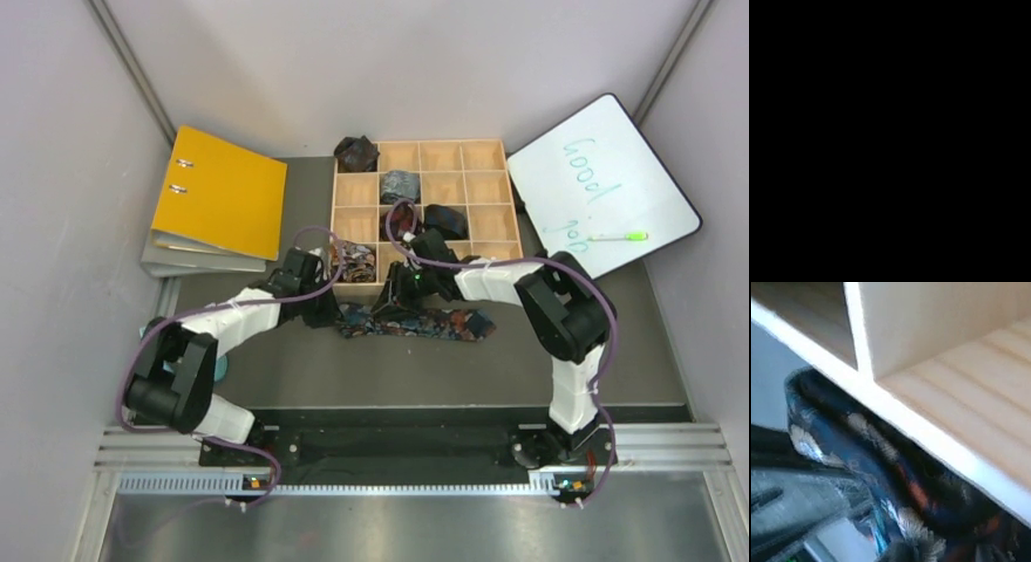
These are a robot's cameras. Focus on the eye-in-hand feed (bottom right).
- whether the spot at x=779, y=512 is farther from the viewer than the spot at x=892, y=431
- Yes.
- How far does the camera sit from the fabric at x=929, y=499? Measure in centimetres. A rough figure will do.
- 14 cm.
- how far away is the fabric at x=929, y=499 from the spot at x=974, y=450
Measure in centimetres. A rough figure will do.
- 7 cm.
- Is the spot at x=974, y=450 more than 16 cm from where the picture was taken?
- No.
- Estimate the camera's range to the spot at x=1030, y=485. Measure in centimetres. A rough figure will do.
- 7 cm.
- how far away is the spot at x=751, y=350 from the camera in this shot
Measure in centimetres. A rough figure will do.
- 33 cm.
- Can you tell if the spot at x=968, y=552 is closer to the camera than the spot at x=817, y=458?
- Yes.
